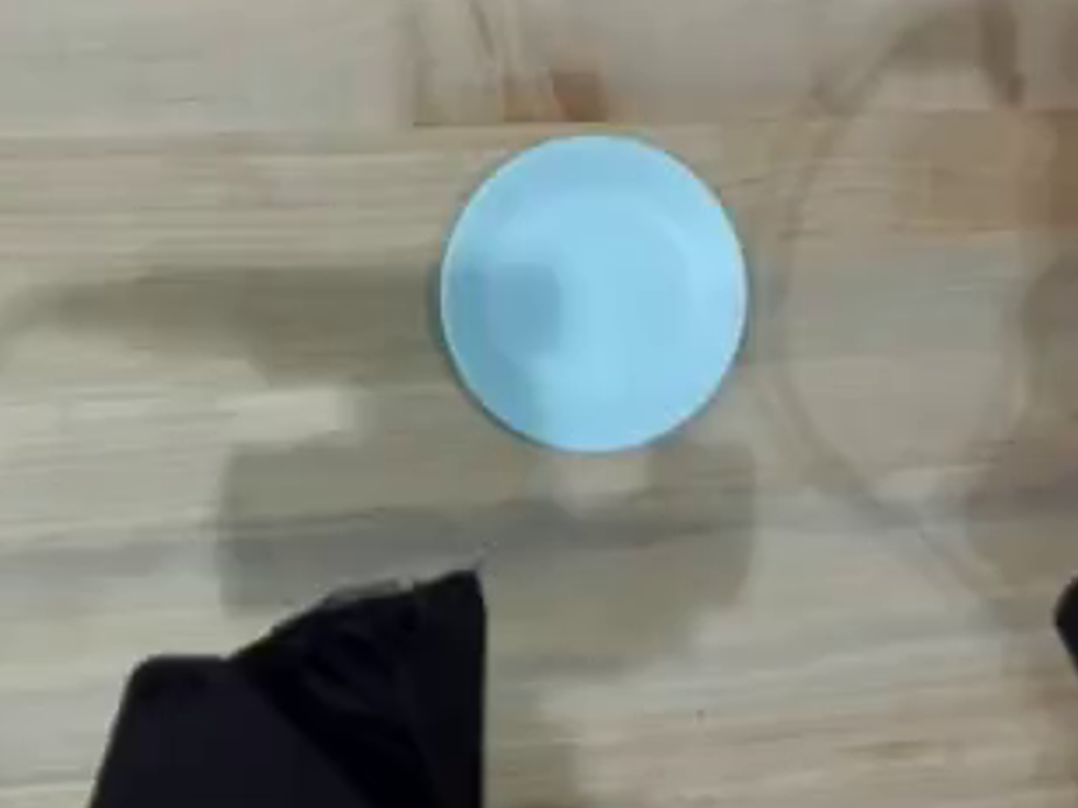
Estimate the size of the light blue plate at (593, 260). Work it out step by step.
True size ~ 11.3 cm
Edge pixels: (593, 138), (593, 449)
Size in pixels = 449 - 138 = 311 px
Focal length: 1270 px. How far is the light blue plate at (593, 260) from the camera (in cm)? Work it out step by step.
Depth = focal length * true size / size in pixels = 1270 * 11.3 / 311 = 46.1 cm
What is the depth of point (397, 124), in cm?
45.8
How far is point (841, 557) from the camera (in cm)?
50.3
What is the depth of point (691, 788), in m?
0.504
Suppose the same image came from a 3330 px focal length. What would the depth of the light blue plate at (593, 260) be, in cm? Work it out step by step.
Depth = focal length * true size / size in pixels = 3330 * 11.3 / 311 = 121.0 cm
